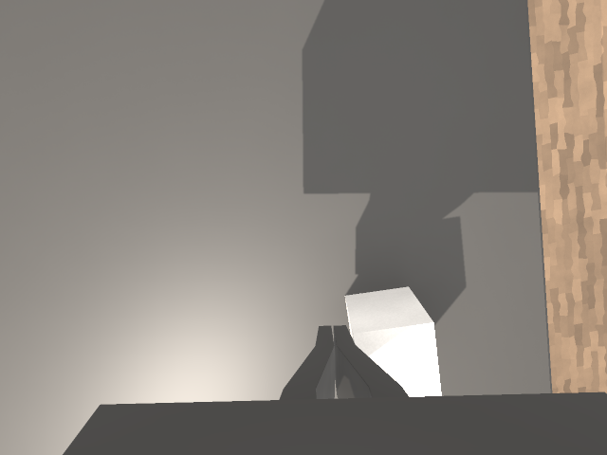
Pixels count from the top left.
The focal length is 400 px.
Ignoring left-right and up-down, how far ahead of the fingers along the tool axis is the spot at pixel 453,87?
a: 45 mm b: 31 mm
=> a
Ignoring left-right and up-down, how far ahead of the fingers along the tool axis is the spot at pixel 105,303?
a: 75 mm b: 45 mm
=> b
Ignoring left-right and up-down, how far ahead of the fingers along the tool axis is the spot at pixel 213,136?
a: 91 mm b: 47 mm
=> b
